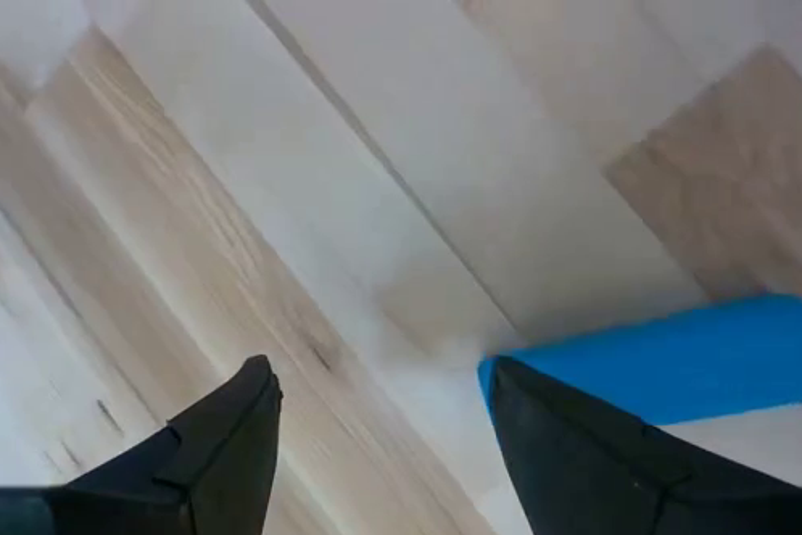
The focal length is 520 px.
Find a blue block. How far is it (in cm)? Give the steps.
Position in the image: (723, 360)
Edges: (658, 320), (677, 422)
Span in pixels = sqrt((677 - 658)**2 + (422 - 320)**2) = 104 px
Actual span ~ 2.6 cm
Distance from the camera = focal length * actual span / span in pixels = 520 * 2.6 / 104 = 13.0 cm
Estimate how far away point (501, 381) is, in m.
0.100
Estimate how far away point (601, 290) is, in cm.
14.2
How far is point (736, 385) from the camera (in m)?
0.126
